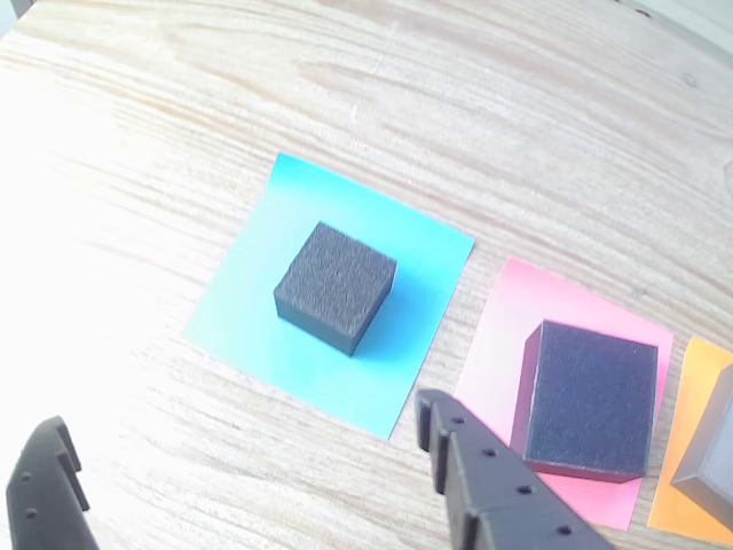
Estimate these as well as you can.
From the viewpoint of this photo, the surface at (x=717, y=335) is 31.7 centimeters away.
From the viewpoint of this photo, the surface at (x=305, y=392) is 30.1 centimeters away.
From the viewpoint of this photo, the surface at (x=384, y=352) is 31.2 centimeters away.
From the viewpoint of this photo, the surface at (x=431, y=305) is 32.5 centimeters away.
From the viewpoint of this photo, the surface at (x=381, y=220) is 34.9 centimeters away.
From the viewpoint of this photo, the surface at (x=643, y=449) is 25.3 centimeters away.
